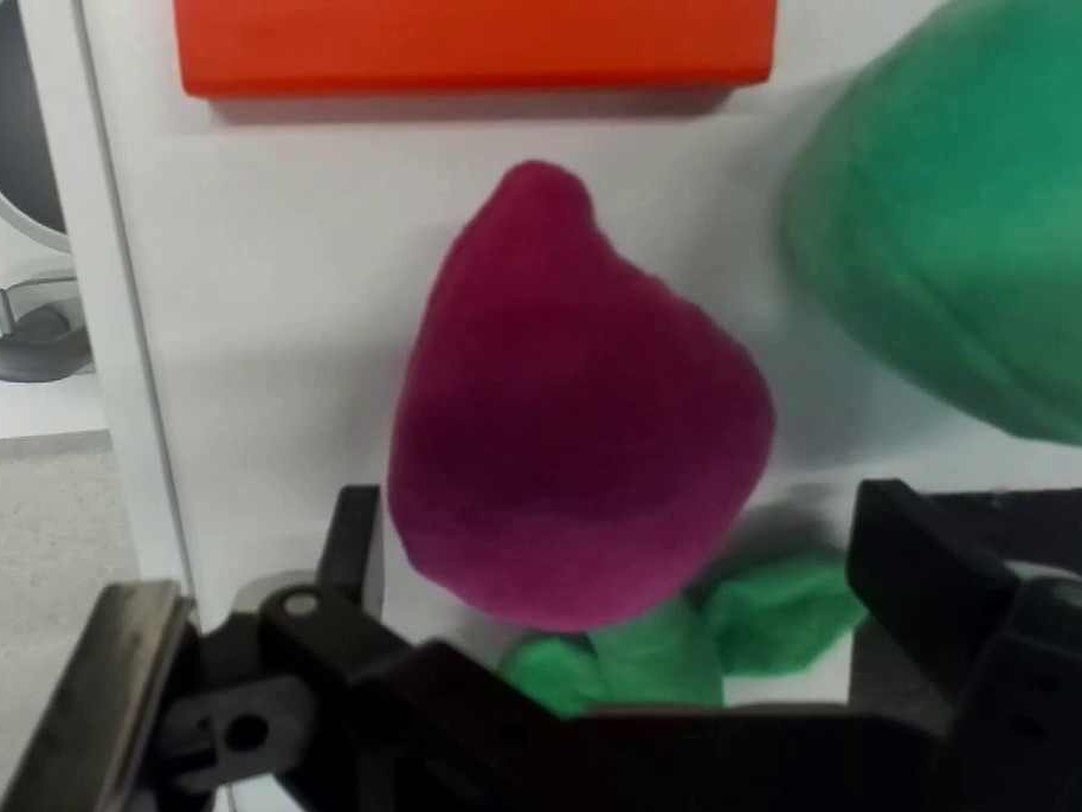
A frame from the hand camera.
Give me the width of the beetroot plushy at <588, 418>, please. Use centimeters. About 5.6cm.
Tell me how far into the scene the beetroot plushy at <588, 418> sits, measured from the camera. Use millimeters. I'd say 123mm.
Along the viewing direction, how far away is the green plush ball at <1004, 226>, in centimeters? The camera is 10.6cm from the green plush ball at <1004, 226>.
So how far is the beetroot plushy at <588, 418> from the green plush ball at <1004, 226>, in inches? Roughly 2.2in.
